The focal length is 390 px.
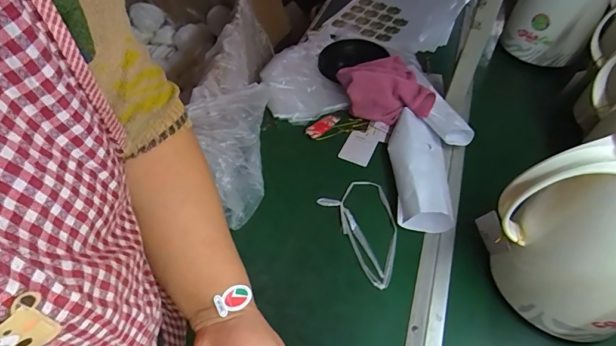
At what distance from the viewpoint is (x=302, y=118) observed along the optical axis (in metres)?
0.697

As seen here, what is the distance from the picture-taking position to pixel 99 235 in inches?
9.33

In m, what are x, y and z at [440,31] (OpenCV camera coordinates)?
(0.305, -0.327, 0.906)

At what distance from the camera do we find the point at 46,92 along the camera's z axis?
0.195 m

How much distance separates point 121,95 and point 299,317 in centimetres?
33.5

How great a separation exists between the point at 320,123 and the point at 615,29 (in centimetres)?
52.5

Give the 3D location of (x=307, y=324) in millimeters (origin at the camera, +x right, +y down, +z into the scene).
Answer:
(-1, 188, 486)

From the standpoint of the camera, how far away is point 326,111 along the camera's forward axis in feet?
2.317

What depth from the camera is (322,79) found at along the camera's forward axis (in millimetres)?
753

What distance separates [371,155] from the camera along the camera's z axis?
65.1 centimetres

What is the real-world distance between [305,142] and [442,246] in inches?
10.83

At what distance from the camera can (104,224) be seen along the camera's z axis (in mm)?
239

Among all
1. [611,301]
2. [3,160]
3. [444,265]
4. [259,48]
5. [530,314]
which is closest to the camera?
[3,160]

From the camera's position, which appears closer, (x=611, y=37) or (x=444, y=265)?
(x=444, y=265)

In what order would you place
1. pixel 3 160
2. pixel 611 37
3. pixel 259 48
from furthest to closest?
pixel 259 48, pixel 611 37, pixel 3 160

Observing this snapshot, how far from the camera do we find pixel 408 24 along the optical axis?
0.898 m

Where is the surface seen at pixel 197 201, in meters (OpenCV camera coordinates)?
(-0.097, 0.025, 0.343)

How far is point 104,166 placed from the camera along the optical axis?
0.241m

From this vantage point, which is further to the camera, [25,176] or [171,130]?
[171,130]

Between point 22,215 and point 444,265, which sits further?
point 444,265

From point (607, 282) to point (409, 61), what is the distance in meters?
0.533

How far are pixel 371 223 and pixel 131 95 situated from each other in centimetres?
36.8

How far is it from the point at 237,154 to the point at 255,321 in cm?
25.0
